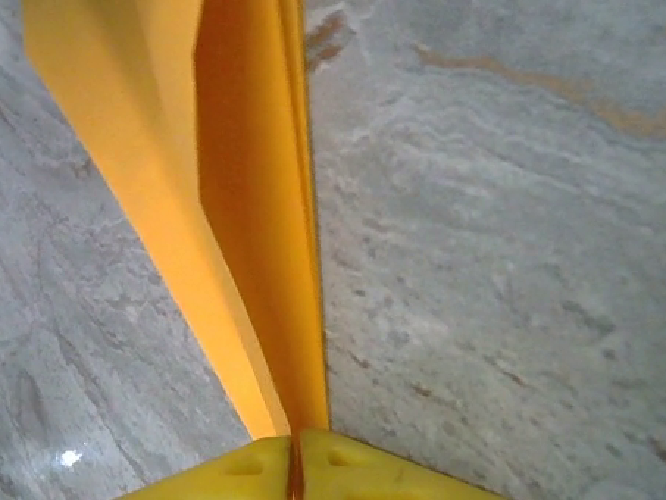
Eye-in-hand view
1. In this picture, how far from the camera is the spot at (584, 138) (metres)?
0.060
2. i need the depth for the spot at (71, 218)
[metres]
0.152
3. Could you estimate how far the spot at (116, 428) is from the camera (metres)?
0.154
4. Depth of the spot at (111, 165) from the viewer (metres)?
0.130
5. how far between the spot at (111, 165) and the spot at (425, 375)
[metres]
0.090
6. Say the depth of the spot at (425, 375). [metres]
0.079
